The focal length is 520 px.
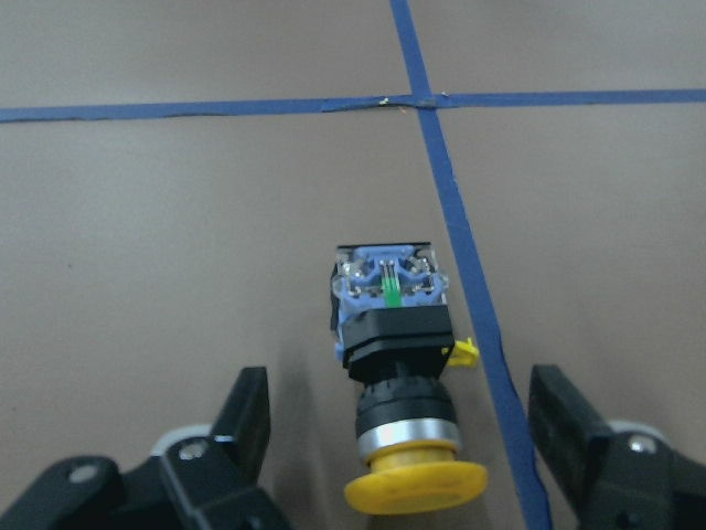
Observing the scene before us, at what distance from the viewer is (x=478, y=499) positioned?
6.30 inches

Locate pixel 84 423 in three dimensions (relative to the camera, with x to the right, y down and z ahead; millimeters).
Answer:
(-87, 50, 162)

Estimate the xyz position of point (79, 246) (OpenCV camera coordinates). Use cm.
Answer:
(-10.7, -0.6, 19.5)

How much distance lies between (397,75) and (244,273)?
0.135 meters

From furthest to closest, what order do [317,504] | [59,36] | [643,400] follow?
1. [59,36]
2. [643,400]
3. [317,504]

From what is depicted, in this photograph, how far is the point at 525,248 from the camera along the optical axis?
211mm

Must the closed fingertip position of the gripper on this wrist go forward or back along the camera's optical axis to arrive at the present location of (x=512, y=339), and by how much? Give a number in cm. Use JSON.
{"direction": "forward", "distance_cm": 3.0}

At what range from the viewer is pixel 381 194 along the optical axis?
22.0 centimetres

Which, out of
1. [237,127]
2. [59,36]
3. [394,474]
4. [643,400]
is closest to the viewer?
[394,474]

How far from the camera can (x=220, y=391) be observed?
0.171 metres

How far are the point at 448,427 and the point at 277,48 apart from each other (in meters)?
0.211

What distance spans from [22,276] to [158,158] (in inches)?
2.77

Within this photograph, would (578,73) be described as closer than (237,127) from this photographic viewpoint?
No

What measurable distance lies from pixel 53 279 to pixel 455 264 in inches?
5.91

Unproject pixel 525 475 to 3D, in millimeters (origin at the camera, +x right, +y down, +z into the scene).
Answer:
(52, 68, 165)

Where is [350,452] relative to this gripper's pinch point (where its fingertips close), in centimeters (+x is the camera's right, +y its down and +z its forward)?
(-1.5, 2.2, 0.5)

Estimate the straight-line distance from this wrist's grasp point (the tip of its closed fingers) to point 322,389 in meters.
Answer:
0.029

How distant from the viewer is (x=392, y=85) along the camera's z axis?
0.258 meters

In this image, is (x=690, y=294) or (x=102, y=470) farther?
(x=690, y=294)

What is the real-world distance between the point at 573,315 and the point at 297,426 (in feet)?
0.363

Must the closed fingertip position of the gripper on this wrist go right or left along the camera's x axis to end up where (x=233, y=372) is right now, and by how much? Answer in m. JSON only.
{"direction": "left", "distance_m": 0.055}

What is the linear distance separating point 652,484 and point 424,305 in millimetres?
82

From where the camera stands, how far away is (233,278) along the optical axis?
19.3 centimetres

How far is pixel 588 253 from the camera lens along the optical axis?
8.39 inches

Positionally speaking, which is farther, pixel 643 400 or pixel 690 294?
pixel 690 294

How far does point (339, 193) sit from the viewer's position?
219mm

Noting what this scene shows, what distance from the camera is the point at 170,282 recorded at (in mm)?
190
